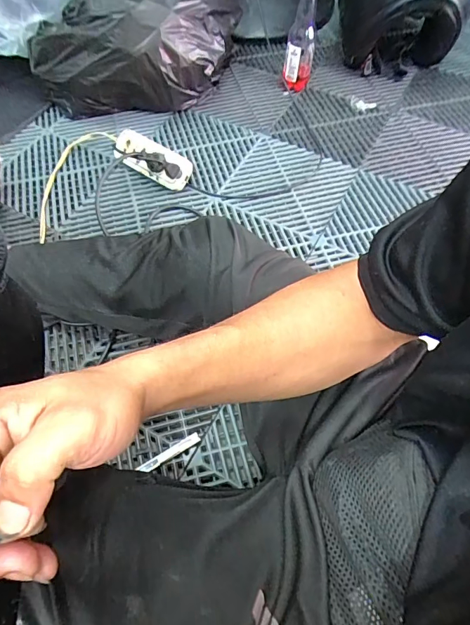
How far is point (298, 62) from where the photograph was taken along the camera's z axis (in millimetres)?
833

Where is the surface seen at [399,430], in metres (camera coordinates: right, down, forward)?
(0.130, 0.094, 0.346)

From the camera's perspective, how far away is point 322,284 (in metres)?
0.352

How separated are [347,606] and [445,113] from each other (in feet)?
2.946

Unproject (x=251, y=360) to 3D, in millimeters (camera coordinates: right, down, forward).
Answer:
(11, 34, 306)

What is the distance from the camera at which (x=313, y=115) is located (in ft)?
2.816

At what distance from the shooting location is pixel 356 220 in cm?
72.3

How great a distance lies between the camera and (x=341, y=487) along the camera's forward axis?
1.115 ft

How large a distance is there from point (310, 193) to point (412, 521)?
1.897 ft

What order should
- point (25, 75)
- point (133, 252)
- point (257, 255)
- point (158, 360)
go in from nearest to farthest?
point (158, 360) → point (257, 255) → point (133, 252) → point (25, 75)

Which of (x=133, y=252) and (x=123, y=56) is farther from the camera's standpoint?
(x=123, y=56)

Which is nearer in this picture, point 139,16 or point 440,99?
point 139,16

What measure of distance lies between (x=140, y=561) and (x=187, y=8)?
829 mm

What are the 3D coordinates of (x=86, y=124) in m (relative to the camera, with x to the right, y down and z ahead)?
(-0.296, -0.374, 0.806)

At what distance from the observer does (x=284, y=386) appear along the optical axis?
33.1 centimetres

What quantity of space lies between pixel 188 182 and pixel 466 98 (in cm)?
62.3

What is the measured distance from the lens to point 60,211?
0.714 metres

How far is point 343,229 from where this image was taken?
0.714m

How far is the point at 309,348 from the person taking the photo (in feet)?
1.065

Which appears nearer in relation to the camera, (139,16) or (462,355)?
(462,355)

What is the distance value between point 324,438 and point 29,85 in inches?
33.74

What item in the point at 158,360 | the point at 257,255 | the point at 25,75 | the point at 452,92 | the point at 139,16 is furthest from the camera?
the point at 452,92

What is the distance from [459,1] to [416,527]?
905 mm
